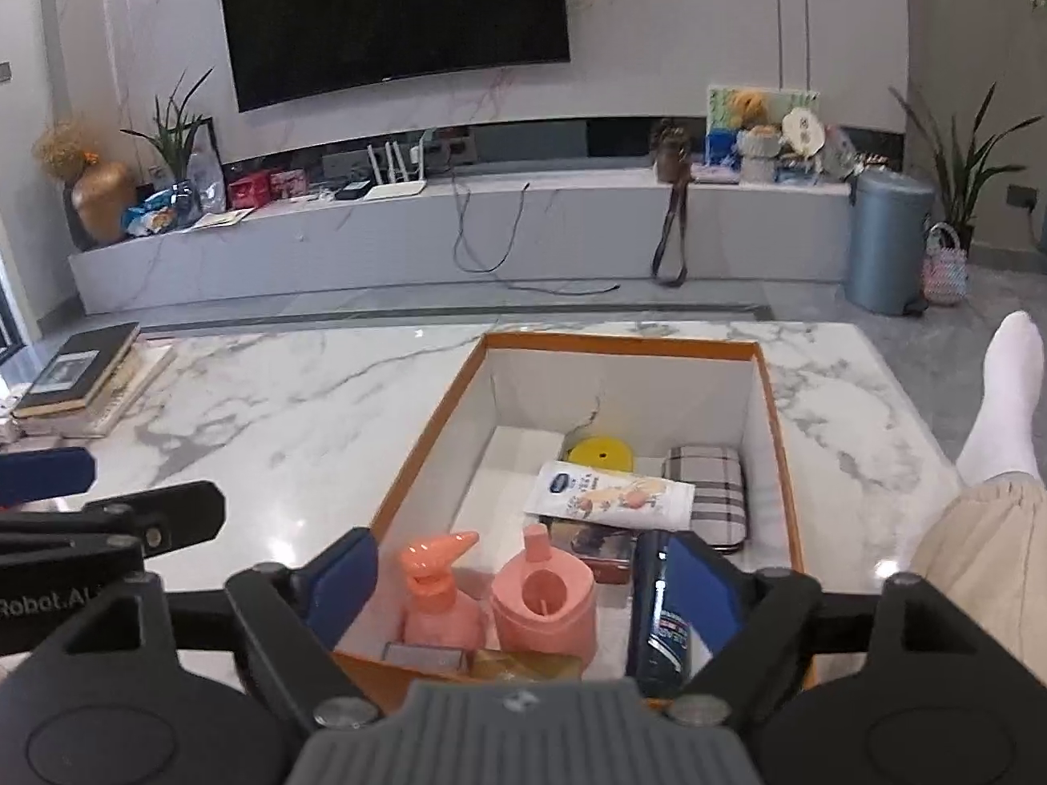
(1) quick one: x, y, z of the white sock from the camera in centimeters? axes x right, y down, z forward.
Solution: 43.2, 0.5, 40.7
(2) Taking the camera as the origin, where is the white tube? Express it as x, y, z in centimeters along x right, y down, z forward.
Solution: 6.3, 6.5, 40.4
